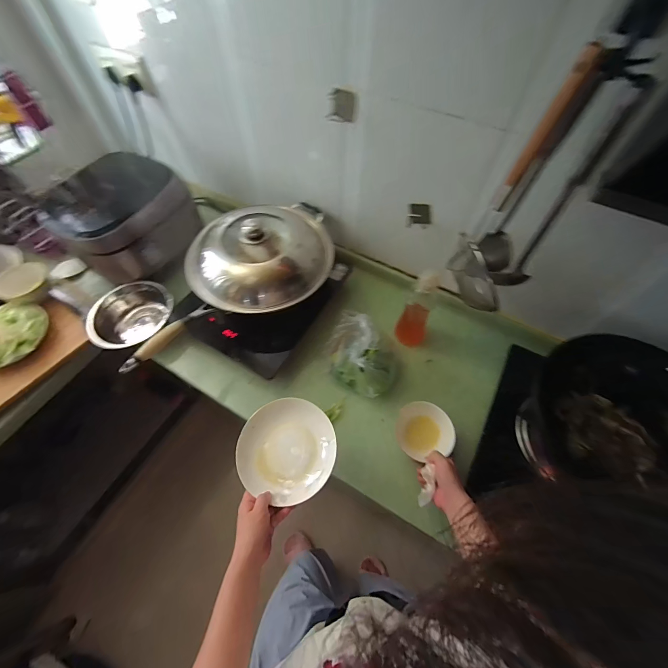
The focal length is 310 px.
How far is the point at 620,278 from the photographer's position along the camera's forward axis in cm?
70.5

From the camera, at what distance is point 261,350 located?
2.934ft

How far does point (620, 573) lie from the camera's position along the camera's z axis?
0.563 m

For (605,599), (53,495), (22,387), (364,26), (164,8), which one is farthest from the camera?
(53,495)

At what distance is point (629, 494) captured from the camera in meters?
0.550

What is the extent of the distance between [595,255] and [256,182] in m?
0.894

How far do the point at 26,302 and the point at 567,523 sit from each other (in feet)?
4.425

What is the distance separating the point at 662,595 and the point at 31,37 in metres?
1.974

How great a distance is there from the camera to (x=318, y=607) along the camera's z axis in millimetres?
615

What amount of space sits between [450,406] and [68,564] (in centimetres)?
150.3

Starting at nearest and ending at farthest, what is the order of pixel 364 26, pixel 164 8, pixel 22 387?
pixel 364 26 < pixel 22 387 < pixel 164 8

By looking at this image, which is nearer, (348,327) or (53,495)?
(348,327)

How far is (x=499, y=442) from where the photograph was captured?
0.727 m

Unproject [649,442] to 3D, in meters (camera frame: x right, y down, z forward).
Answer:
(0.597, 0.206, 0.589)

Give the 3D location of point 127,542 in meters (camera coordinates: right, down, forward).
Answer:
(-0.864, 0.869, 1.296)

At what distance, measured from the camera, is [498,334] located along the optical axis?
81.4cm

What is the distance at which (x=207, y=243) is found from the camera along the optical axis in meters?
0.730

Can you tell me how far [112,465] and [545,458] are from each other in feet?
5.154

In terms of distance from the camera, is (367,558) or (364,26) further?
(367,558)

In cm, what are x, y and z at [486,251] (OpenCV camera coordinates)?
(33.4, -18.0, 68.0)

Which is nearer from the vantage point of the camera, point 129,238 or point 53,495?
point 129,238

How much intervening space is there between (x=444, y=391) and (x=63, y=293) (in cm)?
108.2

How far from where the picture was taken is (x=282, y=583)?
2.226 feet
